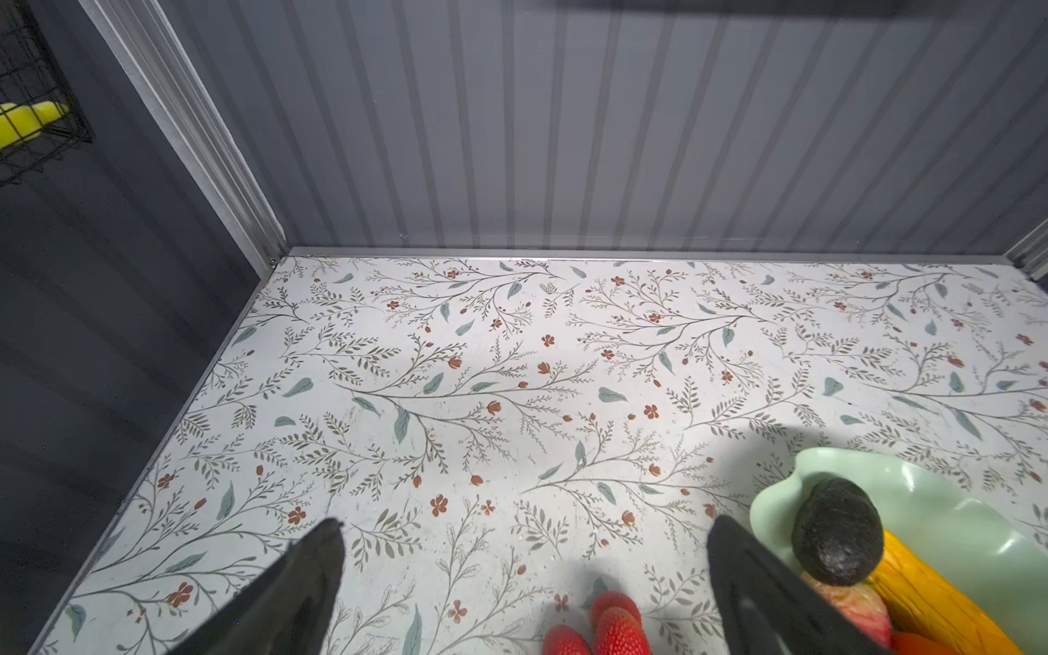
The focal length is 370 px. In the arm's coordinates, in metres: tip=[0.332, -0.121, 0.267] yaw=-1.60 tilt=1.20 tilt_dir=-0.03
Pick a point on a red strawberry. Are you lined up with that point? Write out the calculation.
Red strawberry: pixel (620, 633)
Spot straight below the gripper: (518, 637)
Gap right in the picture ≈ 0.065 m
Gap up in the picture ≈ -0.004 m
Picture right, in the arm's axes = (cos(yaw), sin(yaw)) = (cos(-1.60), sin(-1.60)) = (-0.029, -1.000)
Picture up, in the arm's axes = (-sin(yaw), cos(yaw)) = (1.000, -0.029)
Move = gap right × picture right + gap up × picture up = 0.065 × (-0.029, -1.000) + (-0.004) × (1.000, -0.029) = (-0.006, -0.065) m
Goal = tip + move = (0.332, -0.121) + (-0.006, -0.065) = (0.326, -0.186) m
Length of the move = √((-0.006)² + (-0.065)²) = 0.065 m
Lined up (within 0.02 m)? 0.065 ≥ 0.02, so no
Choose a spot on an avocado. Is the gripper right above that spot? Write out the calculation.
Avocado: pixel (838, 533)
Spot straight below the gripper: (518, 637)
Gap right in the picture ≈ 0.220 m
Gap up in the picture ≈ 0.043 m
Picture right, in the arm's axes = (cos(yaw), sin(yaw)) = (cos(-1.60), sin(-1.60)) = (-0.029, -1.000)
Picture up, in the arm's axes = (-sin(yaw), cos(yaw)) = (1.000, -0.029)
Move = gap right × picture right + gap up × picture up = 0.220 × (-0.029, -1.000) + 0.043 × (1.000, -0.029) = (0.037, -0.221) m
Goal = tip + move = (0.332, -0.121) + (0.037, -0.221) = (0.369, -0.342) m
Length of the move = √(0.037² + (-0.221)²) = 0.224 m
Lined up (within 0.02 m)? 0.224 ≥ 0.02, so no
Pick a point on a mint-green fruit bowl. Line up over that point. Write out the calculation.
Mint-green fruit bowl: pixel (947, 526)
Spot straight below the gripper: (518, 637)
Gap right in the picture ≈ 0.341 m
Gap up in the picture ≈ 0.057 m
Picture right, in the arm's axes = (cos(yaw), sin(yaw)) = (cos(-1.60), sin(-1.60)) = (-0.029, -1.000)
Picture up, in the arm's axes = (-sin(yaw), cos(yaw)) = (1.000, -0.029)
Move = gap right × picture right + gap up × picture up = 0.341 × (-0.029, -1.000) + 0.057 × (1.000, -0.029) = (0.047, -0.343) m
Goal = tip + move = (0.332, -0.121) + (0.047, -0.343) = (0.379, -0.464) m
Length of the move = √(0.047² + (-0.343)²) = 0.346 m
Lined up already (within 0.02 m)? 0.346 ≥ 0.02, so no
